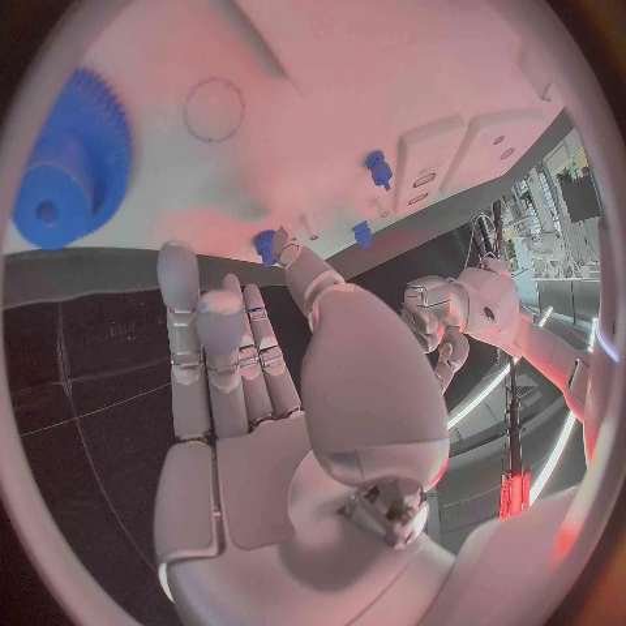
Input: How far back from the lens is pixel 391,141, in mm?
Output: Depth: 89 mm.
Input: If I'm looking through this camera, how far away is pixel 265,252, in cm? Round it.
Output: 14 cm from the camera.
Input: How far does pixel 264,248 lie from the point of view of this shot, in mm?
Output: About 144 mm.
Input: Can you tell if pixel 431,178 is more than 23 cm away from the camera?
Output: No.
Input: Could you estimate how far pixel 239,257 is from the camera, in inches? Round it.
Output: Around 7 in.
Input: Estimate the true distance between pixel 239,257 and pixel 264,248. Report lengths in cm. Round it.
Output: ~4 cm
